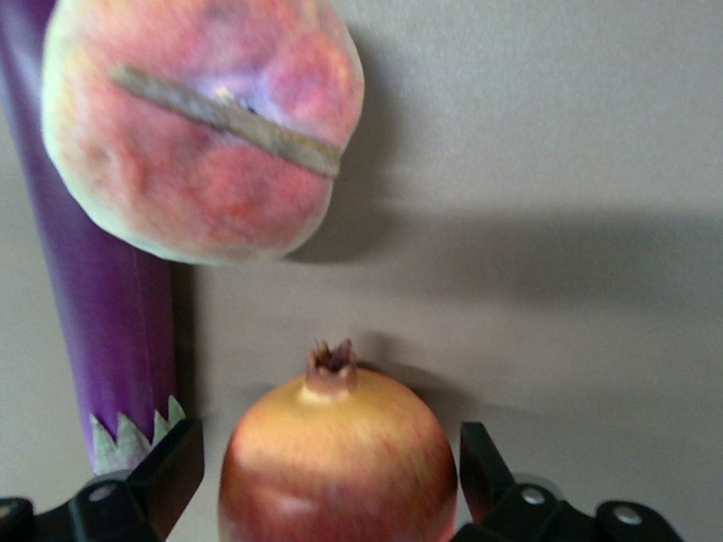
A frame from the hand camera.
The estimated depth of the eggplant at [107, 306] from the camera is 15 centimeters.
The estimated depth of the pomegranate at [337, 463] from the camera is 11 centimeters.
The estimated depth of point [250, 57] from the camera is 9 centimeters.
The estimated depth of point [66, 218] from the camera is 14 centimeters.
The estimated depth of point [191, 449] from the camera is 14 centimeters.
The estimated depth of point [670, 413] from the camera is 15 centimeters.
